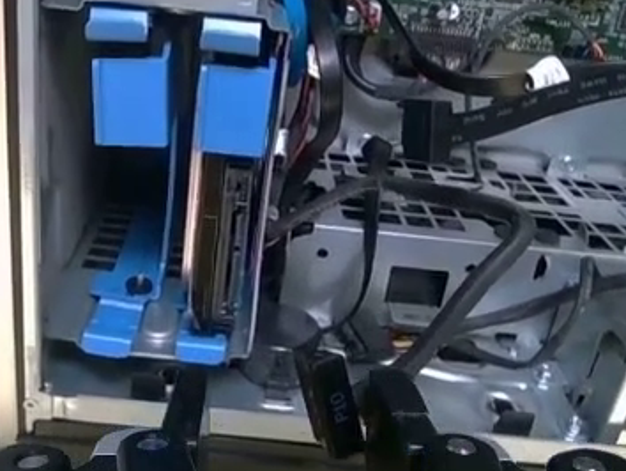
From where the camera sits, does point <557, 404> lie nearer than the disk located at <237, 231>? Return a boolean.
false
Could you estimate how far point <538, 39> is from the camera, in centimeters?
33.1 cm
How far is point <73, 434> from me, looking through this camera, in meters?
0.228 m
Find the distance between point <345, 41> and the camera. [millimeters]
327 mm
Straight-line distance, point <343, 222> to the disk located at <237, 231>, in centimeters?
7.3 cm
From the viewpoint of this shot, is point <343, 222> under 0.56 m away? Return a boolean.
true
